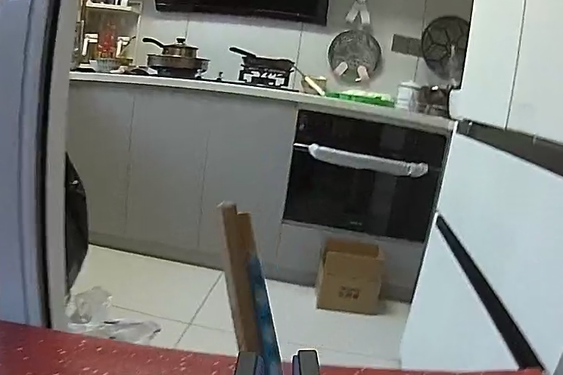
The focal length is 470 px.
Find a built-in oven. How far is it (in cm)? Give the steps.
Pixel: (360, 176)
Endpoints: (357, 232), (374, 120)
Apparent size = sqrt((374 - 357)^2 + (232 - 120)^2) = 113 px
Actual size: about 45.2 cm
Depth = focal length * actual size / apparent size = 470 * 45.2 / 113 = 188.0 cm
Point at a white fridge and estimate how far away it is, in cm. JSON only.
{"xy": [562, 104], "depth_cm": 58.2}
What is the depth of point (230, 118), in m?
1.79
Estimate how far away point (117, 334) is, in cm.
95.4
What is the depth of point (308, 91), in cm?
185.8
